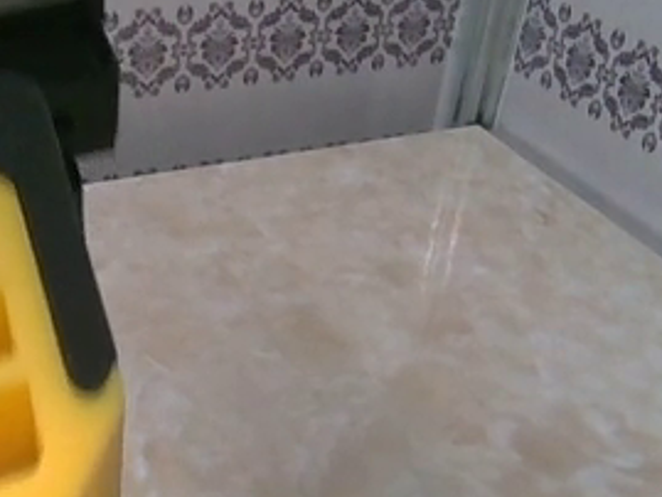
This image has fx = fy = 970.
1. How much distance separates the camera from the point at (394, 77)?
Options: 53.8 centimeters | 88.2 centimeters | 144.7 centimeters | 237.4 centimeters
88.2 centimeters
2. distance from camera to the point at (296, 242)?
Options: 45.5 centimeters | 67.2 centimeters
67.2 centimeters
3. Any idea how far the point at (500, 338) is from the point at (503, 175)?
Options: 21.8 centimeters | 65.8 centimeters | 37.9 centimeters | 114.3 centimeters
21.8 centimeters
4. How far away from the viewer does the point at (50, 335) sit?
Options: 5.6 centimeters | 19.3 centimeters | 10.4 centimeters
10.4 centimeters
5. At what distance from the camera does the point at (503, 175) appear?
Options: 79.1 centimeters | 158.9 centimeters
79.1 centimeters
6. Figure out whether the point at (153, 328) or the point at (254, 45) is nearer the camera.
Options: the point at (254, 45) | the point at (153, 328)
the point at (153, 328)
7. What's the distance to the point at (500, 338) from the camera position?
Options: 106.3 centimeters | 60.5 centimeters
60.5 centimeters
